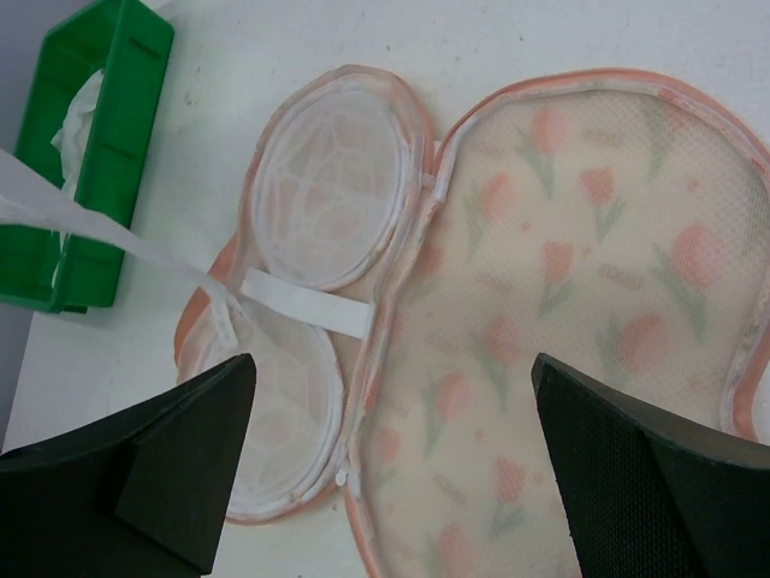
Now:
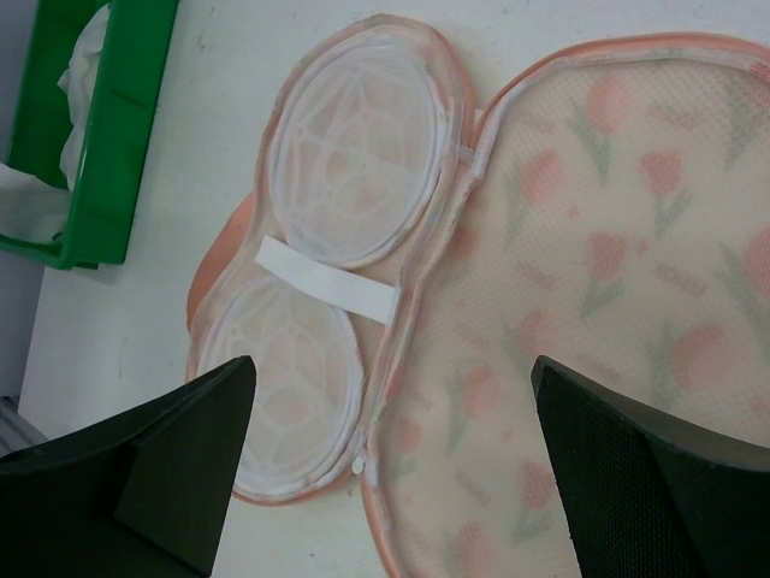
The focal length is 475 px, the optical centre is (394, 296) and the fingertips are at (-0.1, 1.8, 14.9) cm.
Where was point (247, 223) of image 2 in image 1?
[232, 257]
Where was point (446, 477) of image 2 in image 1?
[425, 481]
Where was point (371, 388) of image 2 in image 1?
[350, 401]
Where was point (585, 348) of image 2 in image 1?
[544, 345]
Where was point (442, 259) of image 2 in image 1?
[411, 274]
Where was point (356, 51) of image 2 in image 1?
[328, 97]
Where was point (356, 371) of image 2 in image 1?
[336, 385]
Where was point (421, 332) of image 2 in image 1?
[395, 345]
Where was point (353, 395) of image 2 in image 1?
[334, 409]
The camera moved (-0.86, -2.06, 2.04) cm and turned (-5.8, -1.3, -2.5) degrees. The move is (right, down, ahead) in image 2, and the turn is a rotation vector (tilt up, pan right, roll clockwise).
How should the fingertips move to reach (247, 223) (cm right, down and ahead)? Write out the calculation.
Same point in image 1: (232, 257)
Lens distortion: small
Without the rotation = (232, 257) rotated by (5.8, 1.3, 2.5) degrees = (245, 202)
Parallax in y = 202 - 223 = -21 px
Pixels from centre = 202 - 296 = -94 px
Depth = (focal length * move down - pixels from centre * move ahead) / parallax = (475 * (-2.06) - (-94) * 2.04) / (-21) = (-978.5 - (-191.76)) / (-21) = -786.74 / (-21) = 37.5 cm
Right of the camera = (x - centre x) * depth / focal length = (247 - 394) * 37.5 / 475 = -11.6 cm
Down from the camera = (y - centre y) * depth / focal length = (223 - 296) * 37.5 / 475 = -5.8 cm
From the fingertips = (right, down, depth) - fingertips = (-11.6, -5.8, 37.5) - (-0.1, 1.8, 14.9) = (-11.5, -7.6, 22.6) cm
Between the fingers? no
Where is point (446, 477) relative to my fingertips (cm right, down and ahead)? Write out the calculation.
Same point in image 1: (425, 481)
Lens distortion: small
Without the rotation = (425, 481) rotated by (5.8, 1.3, 2.5) degrees = (428, 429)
Parallax in y = 429 - 477 = -48 px
Pixels from centre = 429 - 296 = 133 px
Depth = (focal length * move down - pixels from centre * move ahead) / parallax = (475 * (-2.06) - 133 * 2.04) / (-48) = (-978.5 - 271.32) / (-48) = -1249.82 / (-48) = 26.0 cm
Right of the camera = (x - centre x) * depth / focal length = (446 - 394) * 26.0 / 475 = 2.8 cm
Down from the camera = (y - centre y) * depth / focal length = (477 - 296) * 26.0 / 475 = 9.9 cm
From the fingertips = (right, down, depth) - fingertips = (2.8, 9.9, 26.0) - (-0.1, 1.8, 14.9) = (2.9, 8.1, 11.1) cm
Between the fingers? no
